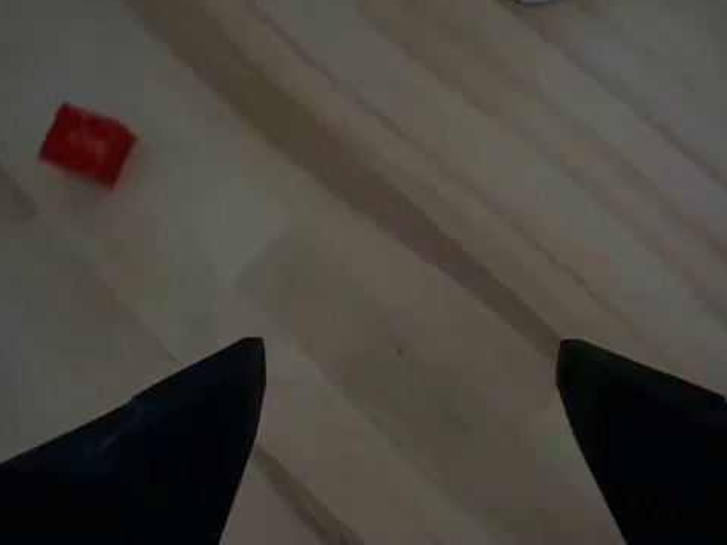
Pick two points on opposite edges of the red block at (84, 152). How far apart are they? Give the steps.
True size ≈ 3.2 cm
Opposite edges: (75, 173), (100, 115)
Apparent size = √((100 - 75)² + (173 - 115)²) = 63 px
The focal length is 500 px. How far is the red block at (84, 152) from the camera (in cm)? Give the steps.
Depth = focal length · true size / apparent size = 500 · 3.2 / 63 = 25.4 cm
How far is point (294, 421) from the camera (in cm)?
24.0
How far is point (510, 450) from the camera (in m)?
0.234
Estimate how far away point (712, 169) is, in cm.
25.2
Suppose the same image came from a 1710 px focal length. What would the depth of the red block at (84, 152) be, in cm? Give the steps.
Depth = focal length · true size / apparent size = 1710 · 3.2 / 63 = 86.9 cm
